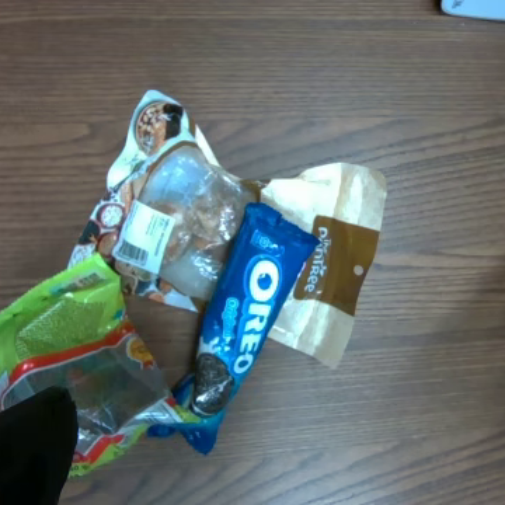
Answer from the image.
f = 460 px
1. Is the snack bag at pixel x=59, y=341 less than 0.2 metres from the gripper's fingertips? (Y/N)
N
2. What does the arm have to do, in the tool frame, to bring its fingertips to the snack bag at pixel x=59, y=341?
0.170 metres left, 0.117 metres down, 0.180 metres forward
